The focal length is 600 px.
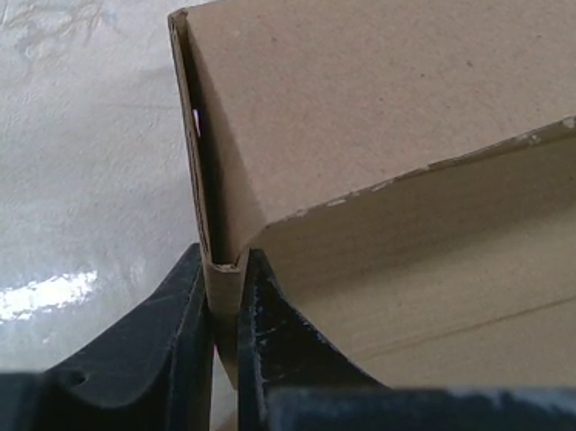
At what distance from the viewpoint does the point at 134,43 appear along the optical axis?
0.644ft

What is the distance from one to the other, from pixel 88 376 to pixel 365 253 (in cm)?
12.0

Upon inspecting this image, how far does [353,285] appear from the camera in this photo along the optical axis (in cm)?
18.3

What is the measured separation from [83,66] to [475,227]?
136 millimetres

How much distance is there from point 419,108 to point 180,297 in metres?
0.06

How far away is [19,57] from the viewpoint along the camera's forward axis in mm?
192

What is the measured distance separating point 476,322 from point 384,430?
16.1 cm

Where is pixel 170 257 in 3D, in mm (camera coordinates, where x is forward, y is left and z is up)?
(184, 36, -13)

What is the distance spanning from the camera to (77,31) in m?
0.20

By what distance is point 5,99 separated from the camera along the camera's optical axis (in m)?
0.19

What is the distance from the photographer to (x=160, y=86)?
0.636 ft

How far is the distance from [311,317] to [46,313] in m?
0.08

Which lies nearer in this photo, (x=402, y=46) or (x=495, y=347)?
(x=402, y=46)

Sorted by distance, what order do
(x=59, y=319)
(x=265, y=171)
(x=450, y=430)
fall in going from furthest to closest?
(x=59, y=319), (x=265, y=171), (x=450, y=430)

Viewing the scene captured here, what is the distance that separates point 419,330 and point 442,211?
1.45 inches

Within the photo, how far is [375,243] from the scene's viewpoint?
0.18m

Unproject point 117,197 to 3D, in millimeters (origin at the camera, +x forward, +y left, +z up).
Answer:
(186, 53, 6)

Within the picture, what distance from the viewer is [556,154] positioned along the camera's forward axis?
0.638 feet

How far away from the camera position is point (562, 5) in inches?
5.12

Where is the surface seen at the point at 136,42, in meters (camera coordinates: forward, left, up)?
(0.196, 0.051, 0.058)

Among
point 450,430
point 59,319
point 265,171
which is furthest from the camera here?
point 59,319

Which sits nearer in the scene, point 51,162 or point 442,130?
point 442,130

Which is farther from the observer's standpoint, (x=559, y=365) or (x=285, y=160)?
(x=559, y=365)
